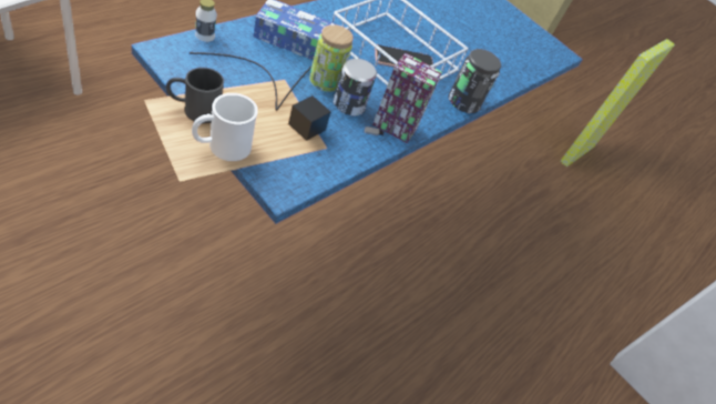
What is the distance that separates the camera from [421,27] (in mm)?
1589

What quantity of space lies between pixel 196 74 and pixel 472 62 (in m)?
0.610

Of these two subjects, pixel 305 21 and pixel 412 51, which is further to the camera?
pixel 412 51

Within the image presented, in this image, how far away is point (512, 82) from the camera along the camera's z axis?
1.533 meters

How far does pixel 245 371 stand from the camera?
5.531ft

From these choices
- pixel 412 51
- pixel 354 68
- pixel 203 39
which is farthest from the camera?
pixel 412 51

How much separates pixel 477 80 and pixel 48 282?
132.9cm

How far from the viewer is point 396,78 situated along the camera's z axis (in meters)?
1.173

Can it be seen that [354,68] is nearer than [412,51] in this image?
Yes

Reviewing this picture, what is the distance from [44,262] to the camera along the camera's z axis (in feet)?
5.721

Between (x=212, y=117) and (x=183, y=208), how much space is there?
979mm

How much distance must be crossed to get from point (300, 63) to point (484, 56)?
438 mm

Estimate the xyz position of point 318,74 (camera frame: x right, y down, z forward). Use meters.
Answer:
(-0.087, -0.287, 1.282)

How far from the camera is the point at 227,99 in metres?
1.092

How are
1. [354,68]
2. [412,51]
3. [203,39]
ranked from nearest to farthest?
[354,68] → [203,39] → [412,51]

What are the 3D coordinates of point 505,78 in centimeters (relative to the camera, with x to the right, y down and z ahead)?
(40.9, -34.2, 153.8)

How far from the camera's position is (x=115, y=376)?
159.8 centimetres

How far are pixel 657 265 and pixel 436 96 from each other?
5.004ft

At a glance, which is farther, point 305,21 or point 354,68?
point 305,21

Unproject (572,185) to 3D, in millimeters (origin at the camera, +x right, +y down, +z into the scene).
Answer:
(975, -75, 2533)

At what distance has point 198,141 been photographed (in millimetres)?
1094

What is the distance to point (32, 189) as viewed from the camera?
6.167ft

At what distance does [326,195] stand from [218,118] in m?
0.258
